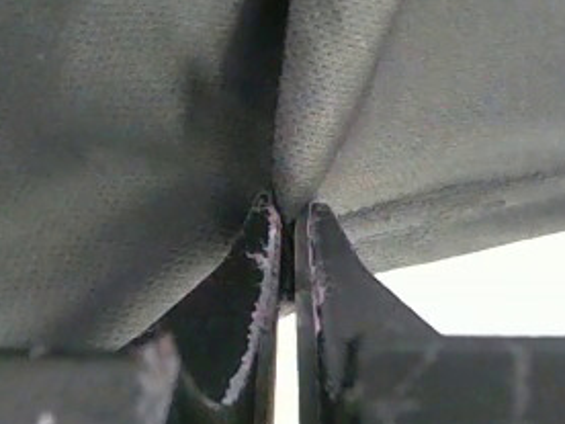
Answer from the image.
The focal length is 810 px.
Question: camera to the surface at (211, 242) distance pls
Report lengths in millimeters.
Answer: Around 153 millimeters.

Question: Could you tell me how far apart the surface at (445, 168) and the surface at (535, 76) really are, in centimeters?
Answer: That's roughly 3 centimeters.

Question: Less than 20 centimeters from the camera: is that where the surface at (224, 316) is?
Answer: Yes

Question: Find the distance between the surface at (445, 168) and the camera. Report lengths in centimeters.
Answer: The depth is 17 centimeters.

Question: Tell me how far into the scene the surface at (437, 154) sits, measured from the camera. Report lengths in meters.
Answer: I'd say 0.17 meters.

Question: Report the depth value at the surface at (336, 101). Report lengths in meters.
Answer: Roughly 0.14 meters.

